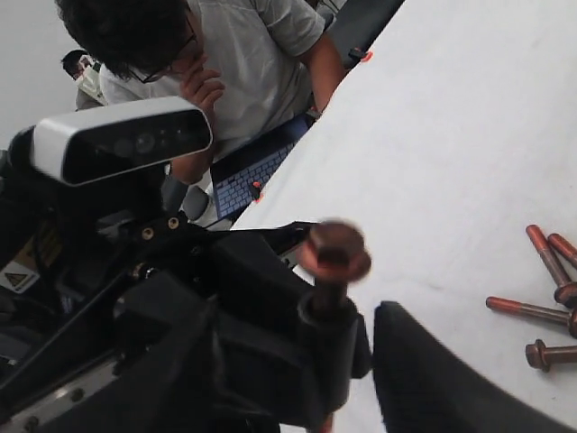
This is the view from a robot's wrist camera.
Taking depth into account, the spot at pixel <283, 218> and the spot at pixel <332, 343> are 21.2 in apart.
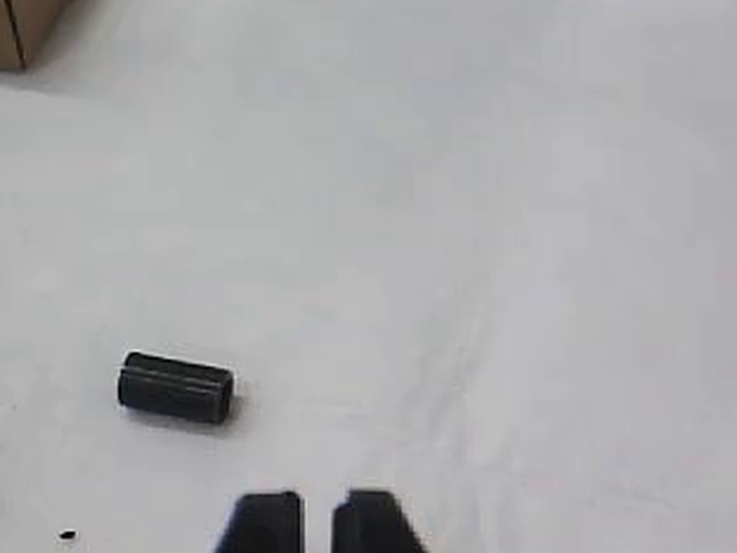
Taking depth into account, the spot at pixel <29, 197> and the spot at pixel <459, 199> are 6.6 in apart.
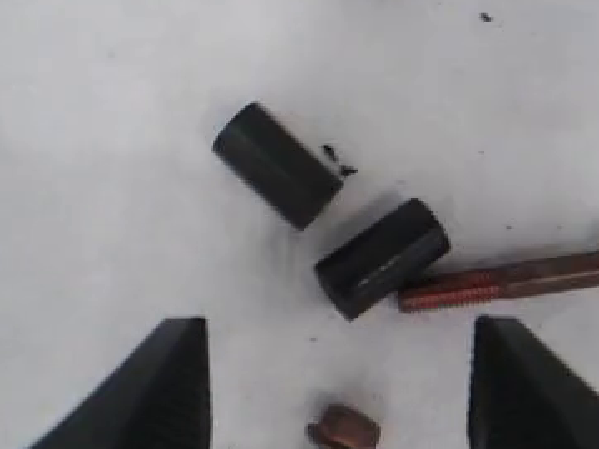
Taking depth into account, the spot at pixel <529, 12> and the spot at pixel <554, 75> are 0.8 in apart.
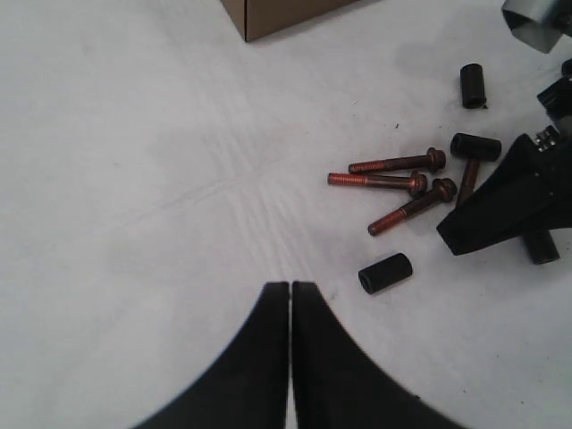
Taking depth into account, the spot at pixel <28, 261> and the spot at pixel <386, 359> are 9.5 in apart.
